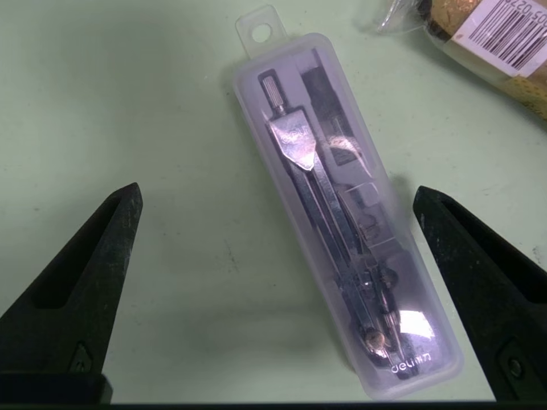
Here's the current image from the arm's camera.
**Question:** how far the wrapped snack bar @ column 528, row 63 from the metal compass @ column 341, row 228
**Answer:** 7.4 centimeters

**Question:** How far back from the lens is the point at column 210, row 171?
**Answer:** 14.0 centimeters

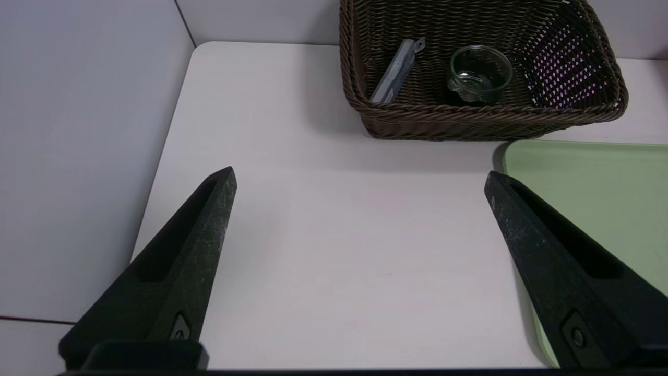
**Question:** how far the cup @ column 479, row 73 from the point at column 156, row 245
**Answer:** 46.7 centimeters

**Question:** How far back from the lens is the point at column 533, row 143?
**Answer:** 42.7 centimeters

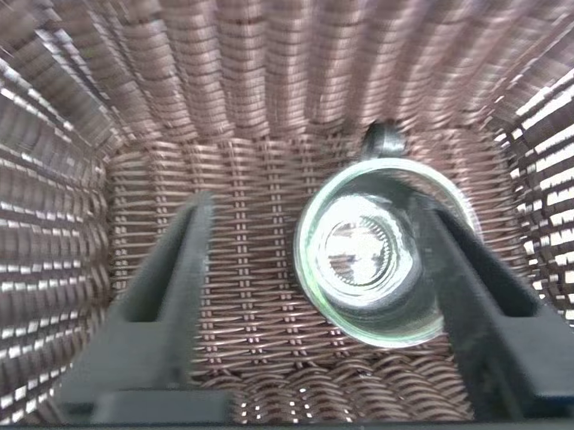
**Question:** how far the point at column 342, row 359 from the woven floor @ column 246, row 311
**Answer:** 5.7 centimeters

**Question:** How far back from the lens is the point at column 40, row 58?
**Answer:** 14.8 centimeters

